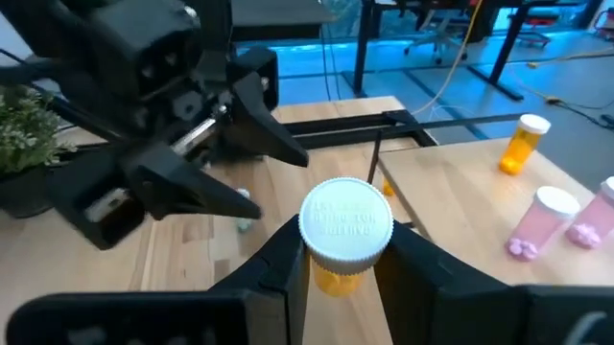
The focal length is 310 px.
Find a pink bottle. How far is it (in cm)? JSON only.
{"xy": [553, 210], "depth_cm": 22.0}
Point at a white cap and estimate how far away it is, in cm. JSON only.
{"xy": [346, 214], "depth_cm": 8.8}
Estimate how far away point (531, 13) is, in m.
3.660
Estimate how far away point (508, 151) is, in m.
0.337
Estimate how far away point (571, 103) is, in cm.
264.1
